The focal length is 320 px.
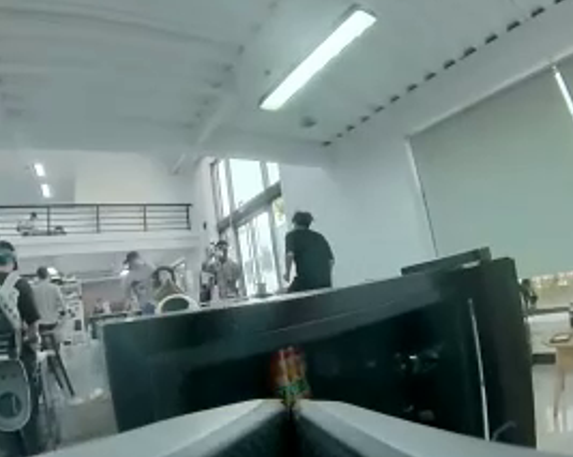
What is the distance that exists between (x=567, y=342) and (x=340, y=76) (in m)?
3.202

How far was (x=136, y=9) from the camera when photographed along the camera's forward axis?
199.3 centimetres

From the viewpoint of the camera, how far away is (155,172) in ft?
18.819

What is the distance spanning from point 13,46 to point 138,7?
1.065m

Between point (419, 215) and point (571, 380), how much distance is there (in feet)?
8.098

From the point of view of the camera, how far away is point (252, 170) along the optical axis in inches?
232.60

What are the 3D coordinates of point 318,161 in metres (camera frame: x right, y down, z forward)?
(0.486, -1.014, 4.857)

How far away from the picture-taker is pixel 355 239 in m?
4.733

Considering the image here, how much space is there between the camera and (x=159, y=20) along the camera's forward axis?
215.6 centimetres

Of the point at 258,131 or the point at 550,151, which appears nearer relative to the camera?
the point at 550,151

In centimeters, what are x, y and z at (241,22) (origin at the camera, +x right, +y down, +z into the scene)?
(-35.7, -164.5, 234.6)

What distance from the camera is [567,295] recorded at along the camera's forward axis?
2747 millimetres

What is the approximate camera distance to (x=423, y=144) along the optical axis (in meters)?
3.873

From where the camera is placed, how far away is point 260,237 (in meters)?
6.065

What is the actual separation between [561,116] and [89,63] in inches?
176.05

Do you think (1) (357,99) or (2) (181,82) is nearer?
(2) (181,82)

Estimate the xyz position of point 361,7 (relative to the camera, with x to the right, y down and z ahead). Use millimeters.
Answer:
(500, -1496, 1934)

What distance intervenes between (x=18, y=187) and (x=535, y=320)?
7.775m

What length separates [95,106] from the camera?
294.9 cm

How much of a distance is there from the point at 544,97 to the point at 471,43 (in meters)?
0.946

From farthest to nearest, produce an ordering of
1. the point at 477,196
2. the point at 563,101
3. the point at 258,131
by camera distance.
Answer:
1. the point at 258,131
2. the point at 477,196
3. the point at 563,101

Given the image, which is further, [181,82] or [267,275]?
[267,275]

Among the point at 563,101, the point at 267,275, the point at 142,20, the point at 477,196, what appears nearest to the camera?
the point at 142,20
